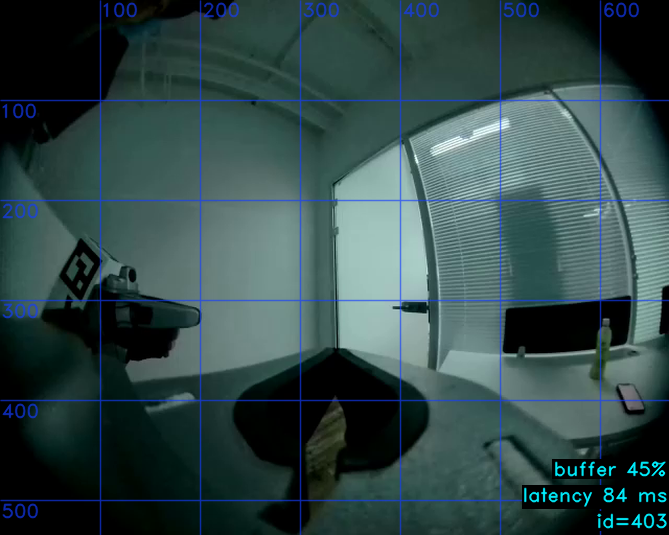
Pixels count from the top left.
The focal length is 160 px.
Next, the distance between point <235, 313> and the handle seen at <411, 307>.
1.36 m or so.

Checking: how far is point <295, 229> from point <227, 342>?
Approximately 1.25 m.

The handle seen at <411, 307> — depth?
Roughly 0.94 m from the viewpoint.

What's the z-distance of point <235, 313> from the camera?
1.17 m, roughly.

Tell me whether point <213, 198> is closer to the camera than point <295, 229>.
Yep.

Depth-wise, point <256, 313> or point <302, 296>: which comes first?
Point <256, 313> is closer to the camera.

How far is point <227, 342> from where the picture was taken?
That's 1.09 m.

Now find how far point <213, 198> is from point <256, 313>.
I'd say 1.11 m.

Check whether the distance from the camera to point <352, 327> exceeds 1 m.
Yep.

